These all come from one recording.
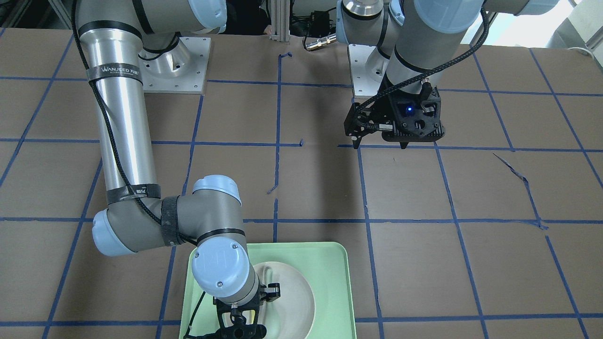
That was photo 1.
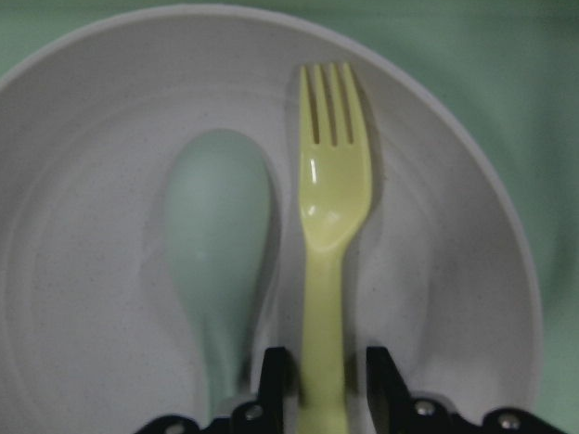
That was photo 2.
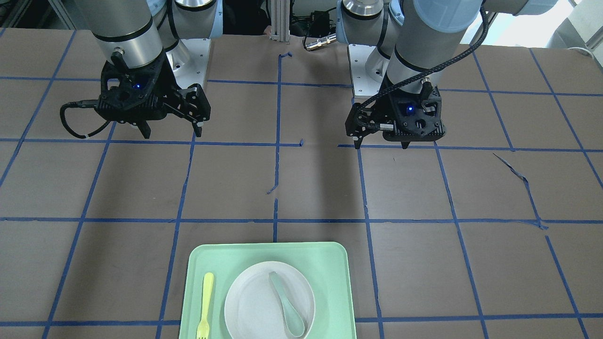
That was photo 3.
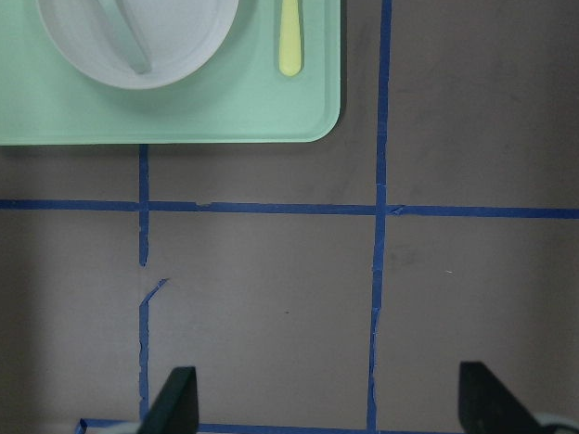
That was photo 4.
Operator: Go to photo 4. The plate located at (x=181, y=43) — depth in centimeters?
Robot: 43.3 cm
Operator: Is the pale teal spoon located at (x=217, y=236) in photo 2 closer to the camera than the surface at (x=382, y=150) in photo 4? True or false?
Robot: true
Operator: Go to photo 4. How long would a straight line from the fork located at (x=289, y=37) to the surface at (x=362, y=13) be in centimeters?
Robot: 7.6 cm
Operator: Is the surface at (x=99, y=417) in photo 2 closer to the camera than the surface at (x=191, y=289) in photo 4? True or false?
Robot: true
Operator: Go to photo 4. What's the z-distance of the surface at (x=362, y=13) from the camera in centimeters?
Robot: 42.6 cm
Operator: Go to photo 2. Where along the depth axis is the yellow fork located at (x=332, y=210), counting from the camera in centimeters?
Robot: 14.0 cm
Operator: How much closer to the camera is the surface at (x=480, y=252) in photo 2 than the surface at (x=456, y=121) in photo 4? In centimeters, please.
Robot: 29.8 cm
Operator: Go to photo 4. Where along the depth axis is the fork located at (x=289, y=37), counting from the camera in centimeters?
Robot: 42.6 cm
